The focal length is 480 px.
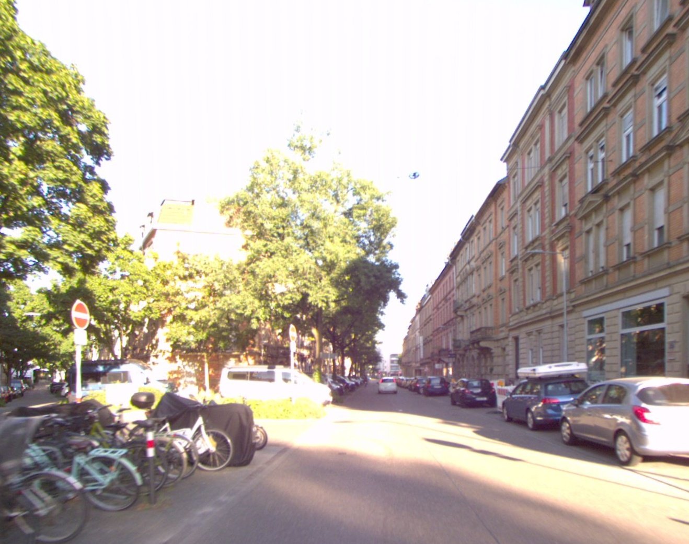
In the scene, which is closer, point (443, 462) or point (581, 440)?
point (443, 462)

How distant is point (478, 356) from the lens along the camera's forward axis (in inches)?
1675

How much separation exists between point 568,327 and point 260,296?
16.1 m

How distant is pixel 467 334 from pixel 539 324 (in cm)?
2165

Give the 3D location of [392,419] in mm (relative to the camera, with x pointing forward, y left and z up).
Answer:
(16543, -1750, -5302)

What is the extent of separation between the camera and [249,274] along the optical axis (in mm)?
28605

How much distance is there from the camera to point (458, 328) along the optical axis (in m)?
54.3

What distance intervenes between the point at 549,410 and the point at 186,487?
907 centimetres

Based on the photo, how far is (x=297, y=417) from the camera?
16.5m

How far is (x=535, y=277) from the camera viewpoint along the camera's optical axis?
27554 millimetres

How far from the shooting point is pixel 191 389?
41.1 metres

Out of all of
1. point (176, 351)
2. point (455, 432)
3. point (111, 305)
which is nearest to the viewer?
point (455, 432)

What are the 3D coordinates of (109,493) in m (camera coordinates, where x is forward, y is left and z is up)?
(5.56, 2.90, -2.69)

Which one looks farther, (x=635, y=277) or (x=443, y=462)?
(x=635, y=277)

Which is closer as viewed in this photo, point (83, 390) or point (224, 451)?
point (224, 451)

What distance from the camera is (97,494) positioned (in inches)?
225

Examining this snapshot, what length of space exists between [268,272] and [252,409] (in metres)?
8.44

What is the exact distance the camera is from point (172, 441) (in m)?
7.74

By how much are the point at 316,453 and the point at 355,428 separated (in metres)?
4.76

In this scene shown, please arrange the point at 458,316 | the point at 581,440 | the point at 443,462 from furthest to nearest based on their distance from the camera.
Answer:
the point at 458,316, the point at 581,440, the point at 443,462

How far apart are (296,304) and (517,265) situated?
14.4 metres

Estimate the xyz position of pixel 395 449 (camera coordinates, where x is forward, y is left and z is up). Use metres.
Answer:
(10.04, -1.15, -3.91)

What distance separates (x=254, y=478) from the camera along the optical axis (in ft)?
24.8
